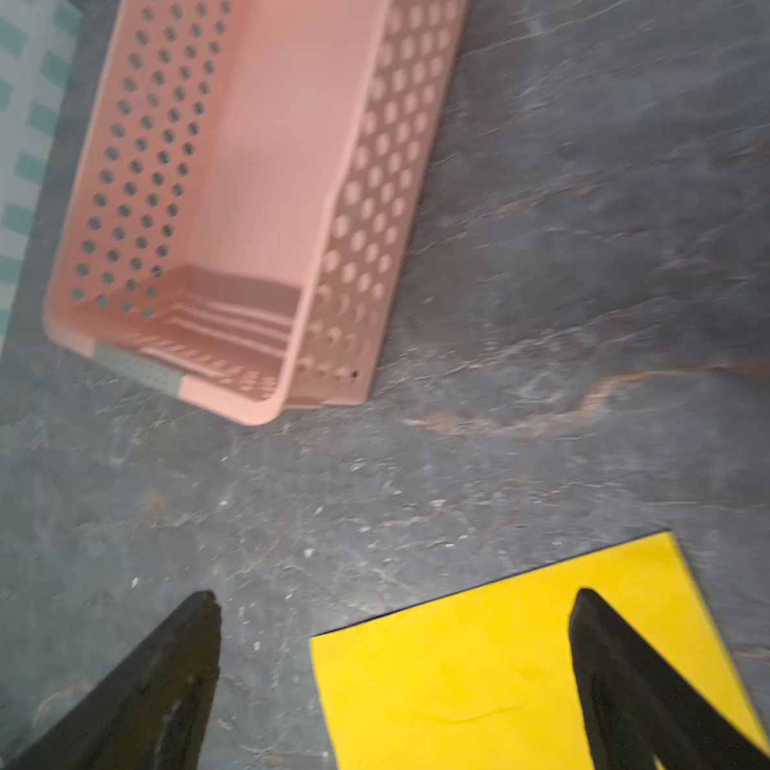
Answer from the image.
The bright yellow square paper napkin near [511, 681] relative to the end effector axis, up/down, as seen from the wrist camera? Reply in plain English. -> In tool coordinates, the vertical delta from the gripper's pointing axis to the bright yellow square paper napkin near [511, 681] is 4.9 inches down.
Is the bright yellow square paper napkin near [511, 681] located at the right of the gripper, in this picture? Yes or no? -> Yes
How far away along the pointing direction is the bright yellow square paper napkin near [511, 681] from the gripper fingertips? Reply in plain English. -> Along the gripper's pointing direction, the bright yellow square paper napkin near [511, 681] lies ahead of the fingertips by 2.3 inches.
